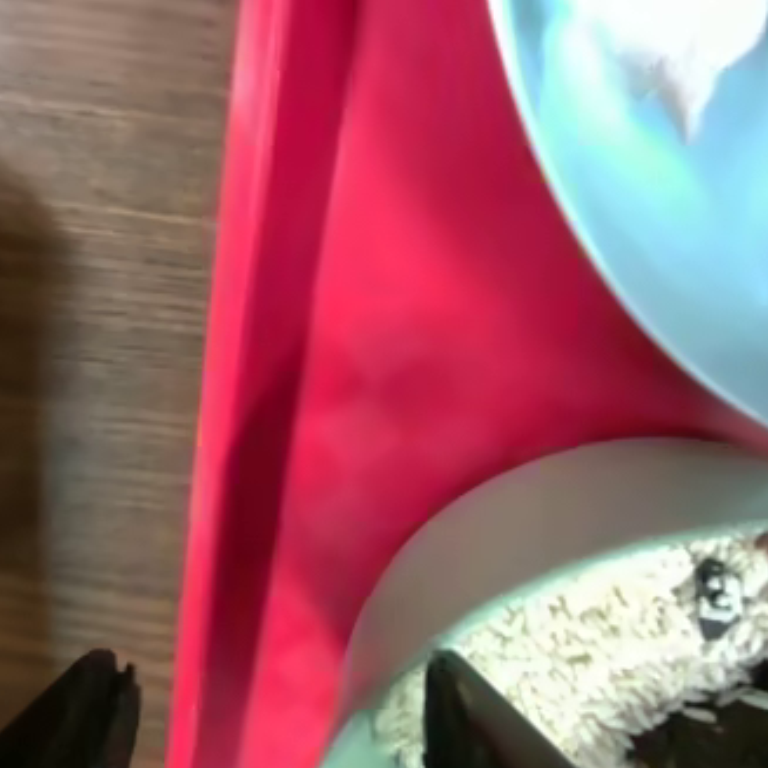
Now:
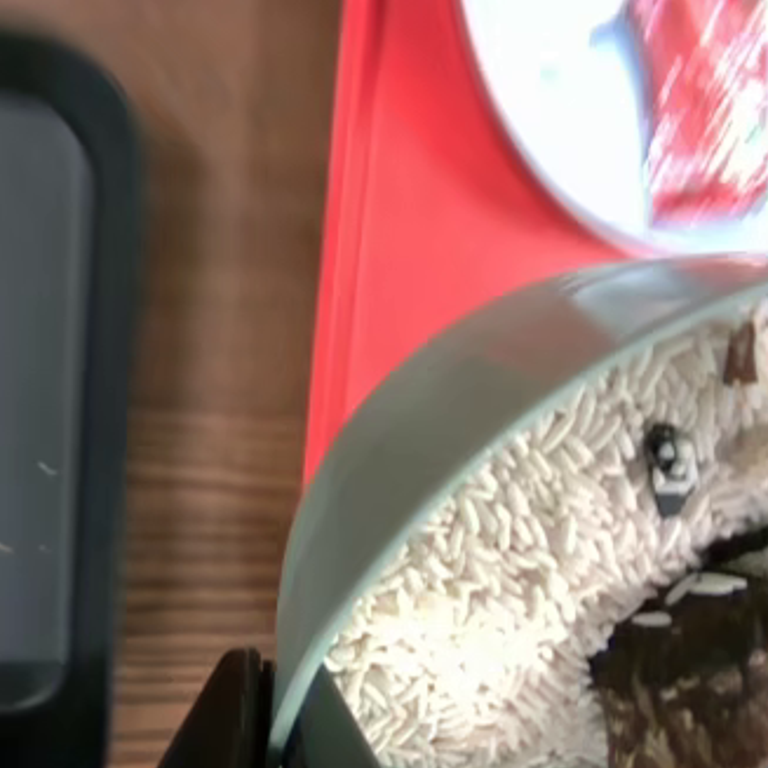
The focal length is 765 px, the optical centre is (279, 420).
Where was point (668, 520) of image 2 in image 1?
moved
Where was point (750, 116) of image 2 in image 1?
out of view
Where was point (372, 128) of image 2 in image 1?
[352, 206]
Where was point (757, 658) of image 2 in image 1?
moved
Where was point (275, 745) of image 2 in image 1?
on the gripper
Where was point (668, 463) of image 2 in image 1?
moved
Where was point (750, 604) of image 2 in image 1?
moved
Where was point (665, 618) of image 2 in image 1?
moved
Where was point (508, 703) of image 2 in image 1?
out of view
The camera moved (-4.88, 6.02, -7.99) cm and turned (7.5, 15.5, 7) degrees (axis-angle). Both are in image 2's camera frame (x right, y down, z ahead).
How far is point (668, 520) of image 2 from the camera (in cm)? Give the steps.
In image 1: it moved, so can't triangulate
Depth ≈ 12.7 cm
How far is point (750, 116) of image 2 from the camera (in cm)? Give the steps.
In image 1: out of view, so can't triangulate
Depth ≈ 21.4 cm
